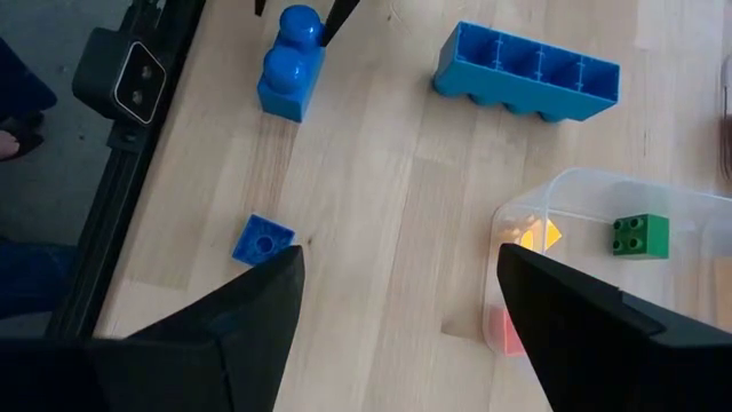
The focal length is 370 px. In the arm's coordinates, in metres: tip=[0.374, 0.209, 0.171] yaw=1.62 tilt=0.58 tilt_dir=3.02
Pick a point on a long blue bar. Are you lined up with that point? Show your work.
Long blue bar: at (526, 74)
Where the gripper would land: (356, 279)
Gap right in the image ≈ 0.119 m
Gap up in the image ≈ 0.144 m
Image right, in the arm's axes = (cos(yaw), sin(yaw)) = (cos(1.62), sin(1.62)) = (-0.049, 0.999)
Image up, in the arm's axes = (-sin(yaw), cos(yaw)) = (-0.999, -0.049)
Move = gap right × image right + gap up × image up = 0.119 × (-0.049, 0.999) + 0.144 × (-0.999, -0.049) = (-0.150, 0.112) m
Goal = tip + move = (0.374, 0.209) + (-0.150, 0.112) = (0.224, 0.321) m
Distance to move = √((-0.150)² + 0.112²) = 0.187 m
Lined up (within 0.02 m)? 0.187 ≥ 0.02, so no
